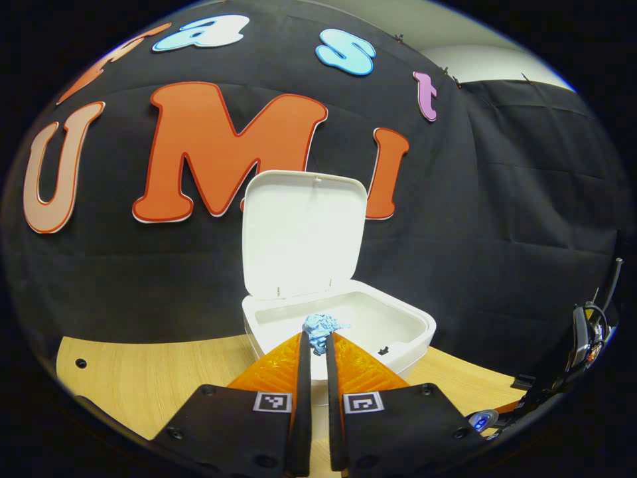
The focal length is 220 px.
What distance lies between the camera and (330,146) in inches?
17.83

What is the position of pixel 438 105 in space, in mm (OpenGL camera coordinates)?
(519, 656, -631)

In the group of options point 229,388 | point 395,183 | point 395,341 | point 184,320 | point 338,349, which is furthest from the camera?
point 395,183

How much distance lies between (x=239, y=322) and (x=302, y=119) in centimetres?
56.8

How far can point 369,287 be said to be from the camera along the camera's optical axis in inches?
13.26

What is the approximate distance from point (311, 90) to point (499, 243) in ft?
2.567

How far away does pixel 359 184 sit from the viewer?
1.036 ft

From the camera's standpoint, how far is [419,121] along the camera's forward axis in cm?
61.9

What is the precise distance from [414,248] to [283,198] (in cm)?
62.2

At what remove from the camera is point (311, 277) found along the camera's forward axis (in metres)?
0.326

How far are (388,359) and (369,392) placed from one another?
0.425 feet

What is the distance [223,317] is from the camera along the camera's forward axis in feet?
1.474

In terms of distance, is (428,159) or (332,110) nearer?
(332,110)

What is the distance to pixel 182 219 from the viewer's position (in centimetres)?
32.7

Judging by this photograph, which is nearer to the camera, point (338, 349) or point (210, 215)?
point (338, 349)

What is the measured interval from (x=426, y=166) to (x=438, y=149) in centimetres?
13.5

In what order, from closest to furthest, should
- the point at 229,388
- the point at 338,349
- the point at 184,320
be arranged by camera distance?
the point at 229,388, the point at 338,349, the point at 184,320

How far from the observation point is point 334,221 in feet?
1.051

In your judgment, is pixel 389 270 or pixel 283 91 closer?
pixel 283 91

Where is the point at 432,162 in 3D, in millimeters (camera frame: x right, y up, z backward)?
(446, 339, -695)

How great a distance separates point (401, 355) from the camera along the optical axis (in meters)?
0.173

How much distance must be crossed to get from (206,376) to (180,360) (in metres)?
0.090

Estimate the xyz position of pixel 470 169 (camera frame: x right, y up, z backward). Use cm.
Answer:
(59.0, 30.9, -62.7)
